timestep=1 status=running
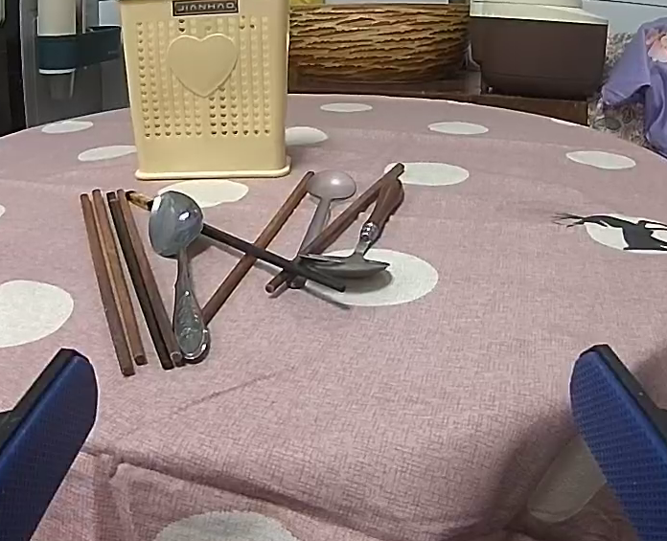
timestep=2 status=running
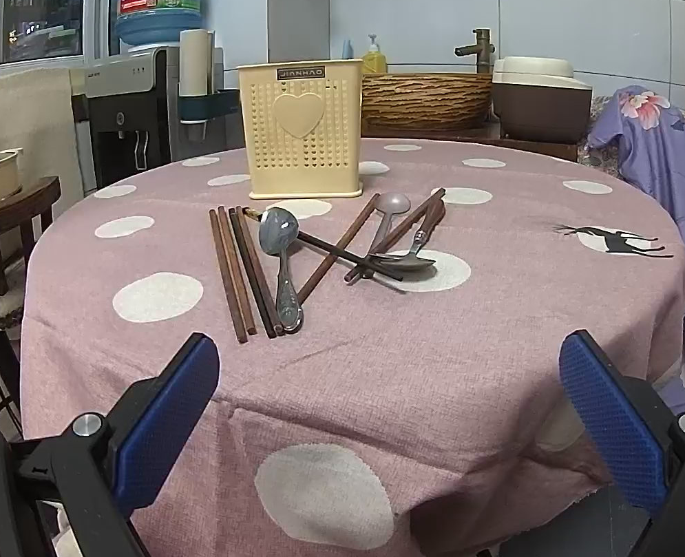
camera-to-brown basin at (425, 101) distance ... 91 cm
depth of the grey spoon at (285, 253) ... 33 cm
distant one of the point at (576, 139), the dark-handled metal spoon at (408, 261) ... the point at (576, 139)
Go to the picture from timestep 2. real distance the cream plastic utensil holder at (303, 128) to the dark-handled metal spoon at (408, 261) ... 23 cm
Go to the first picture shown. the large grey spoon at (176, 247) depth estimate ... 33 cm
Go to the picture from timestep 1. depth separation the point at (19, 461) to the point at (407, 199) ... 35 cm
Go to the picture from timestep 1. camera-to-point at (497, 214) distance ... 39 cm
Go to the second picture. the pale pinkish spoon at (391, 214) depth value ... 40 cm
